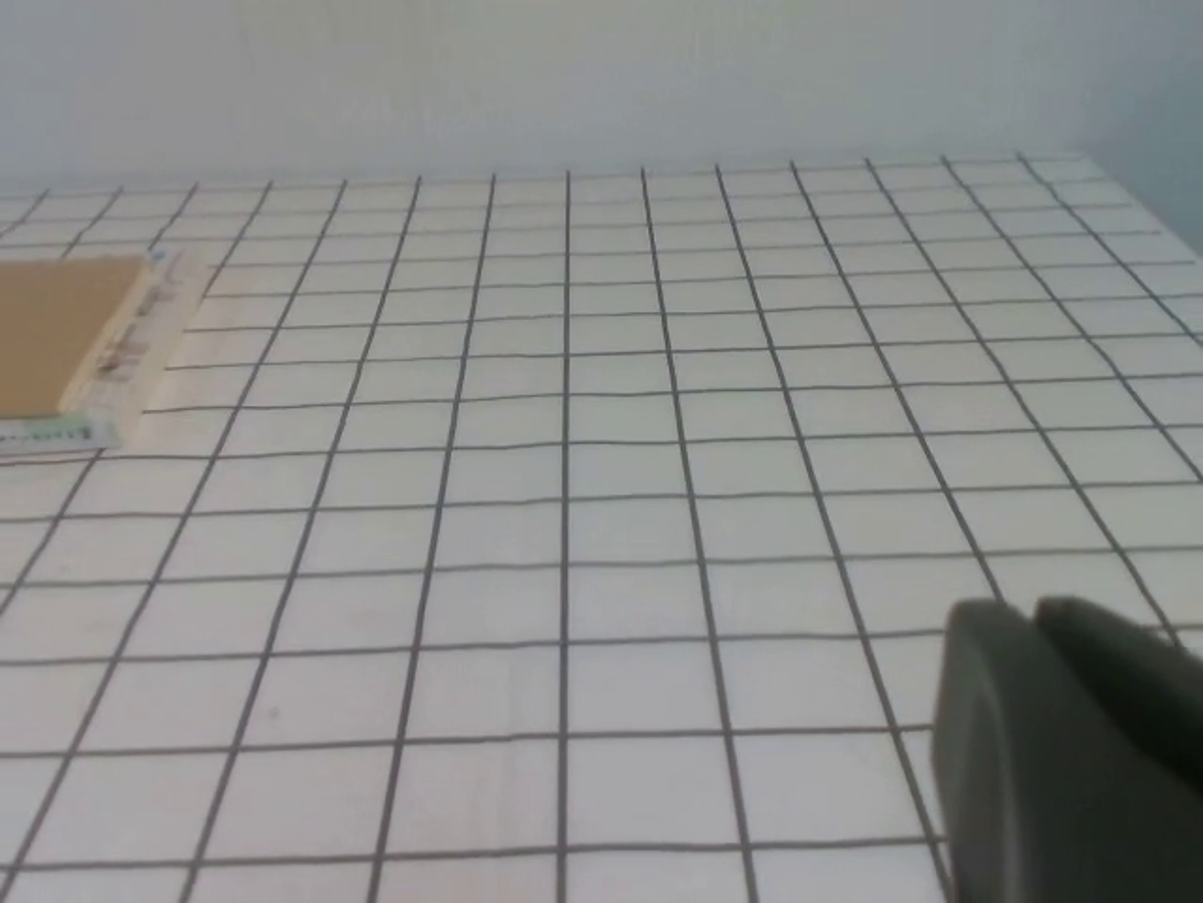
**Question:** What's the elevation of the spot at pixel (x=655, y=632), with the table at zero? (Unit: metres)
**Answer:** 0.000 m.

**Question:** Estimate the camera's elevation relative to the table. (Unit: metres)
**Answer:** 0.252 m.

